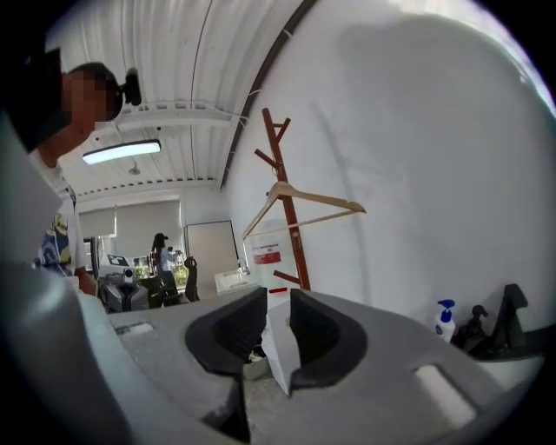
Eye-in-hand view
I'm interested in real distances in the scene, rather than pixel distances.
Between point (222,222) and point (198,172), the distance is 1.26 m.
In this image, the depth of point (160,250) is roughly 2.03 m.
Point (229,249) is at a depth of 2.43 m.
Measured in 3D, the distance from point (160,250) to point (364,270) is 3.13 m.
